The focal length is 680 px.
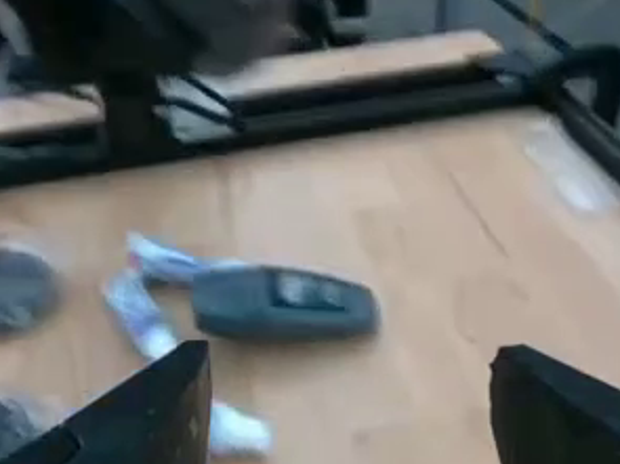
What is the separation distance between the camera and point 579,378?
0.293 feet

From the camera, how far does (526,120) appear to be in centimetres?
60.1

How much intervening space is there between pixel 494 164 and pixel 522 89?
0.11 m

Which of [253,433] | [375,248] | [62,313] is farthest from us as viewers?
[375,248]

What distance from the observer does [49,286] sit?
0.45 m

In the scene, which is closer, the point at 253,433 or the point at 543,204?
the point at 253,433

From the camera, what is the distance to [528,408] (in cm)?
9.0

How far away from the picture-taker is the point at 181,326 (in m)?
0.42

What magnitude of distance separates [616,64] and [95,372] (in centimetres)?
51.1

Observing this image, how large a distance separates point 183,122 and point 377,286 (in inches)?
9.80

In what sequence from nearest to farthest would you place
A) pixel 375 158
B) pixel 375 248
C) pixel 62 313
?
1. pixel 62 313
2. pixel 375 248
3. pixel 375 158

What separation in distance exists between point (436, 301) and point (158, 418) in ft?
1.21

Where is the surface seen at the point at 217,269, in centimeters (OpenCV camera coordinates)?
(-6.1, 2.5, 44.5)

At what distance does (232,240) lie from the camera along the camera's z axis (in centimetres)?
49.1

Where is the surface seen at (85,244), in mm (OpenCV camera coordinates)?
(-167, 9, 495)

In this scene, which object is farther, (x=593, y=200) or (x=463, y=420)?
(x=593, y=200)

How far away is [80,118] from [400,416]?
1.351 ft

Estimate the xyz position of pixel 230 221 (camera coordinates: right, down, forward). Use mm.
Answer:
(-61, -8, 509)

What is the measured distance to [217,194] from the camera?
538 millimetres

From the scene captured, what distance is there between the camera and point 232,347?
40.6 centimetres

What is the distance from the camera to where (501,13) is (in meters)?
2.99

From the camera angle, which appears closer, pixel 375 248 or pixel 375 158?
pixel 375 248

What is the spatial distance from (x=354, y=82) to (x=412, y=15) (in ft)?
8.02
